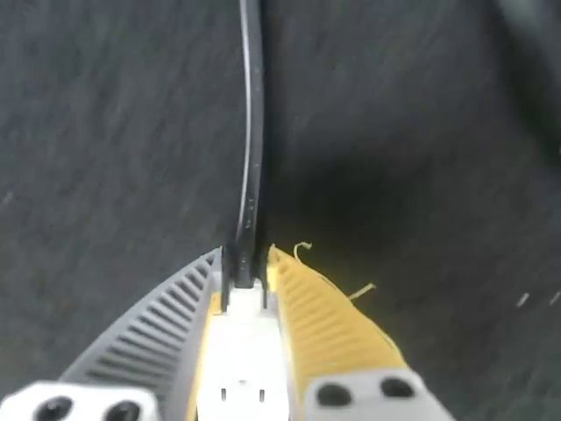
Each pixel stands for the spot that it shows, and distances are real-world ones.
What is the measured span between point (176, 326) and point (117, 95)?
6.0 centimetres

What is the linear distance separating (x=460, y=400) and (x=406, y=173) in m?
0.103

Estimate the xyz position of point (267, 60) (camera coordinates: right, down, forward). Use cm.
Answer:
(-0.1, -3.6, 9.8)

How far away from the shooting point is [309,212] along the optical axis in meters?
0.121

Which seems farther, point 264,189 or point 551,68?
point 264,189

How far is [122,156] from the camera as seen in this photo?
0.112 metres

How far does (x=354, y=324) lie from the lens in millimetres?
92

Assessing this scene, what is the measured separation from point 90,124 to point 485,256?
122 mm

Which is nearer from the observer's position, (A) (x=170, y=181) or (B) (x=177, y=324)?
(B) (x=177, y=324)

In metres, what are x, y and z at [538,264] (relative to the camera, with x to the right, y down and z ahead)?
(0.083, 0.018, 0.124)

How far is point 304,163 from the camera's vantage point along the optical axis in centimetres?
11.2

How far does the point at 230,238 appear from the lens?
0.125 meters

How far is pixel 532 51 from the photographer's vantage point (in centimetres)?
9.1

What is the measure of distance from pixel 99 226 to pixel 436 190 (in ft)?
0.334

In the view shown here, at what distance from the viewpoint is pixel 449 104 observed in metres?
0.102

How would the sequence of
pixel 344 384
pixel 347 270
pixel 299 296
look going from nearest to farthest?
pixel 344 384 → pixel 299 296 → pixel 347 270

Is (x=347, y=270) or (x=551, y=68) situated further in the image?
(x=347, y=270)

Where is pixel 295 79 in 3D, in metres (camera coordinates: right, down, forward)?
(0.006, -0.032, 0.100)

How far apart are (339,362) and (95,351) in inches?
2.04

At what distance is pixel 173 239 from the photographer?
0.416 feet

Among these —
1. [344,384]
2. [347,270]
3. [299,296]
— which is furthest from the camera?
[347,270]

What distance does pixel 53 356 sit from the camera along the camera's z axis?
0.160 meters

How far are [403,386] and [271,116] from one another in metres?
0.070
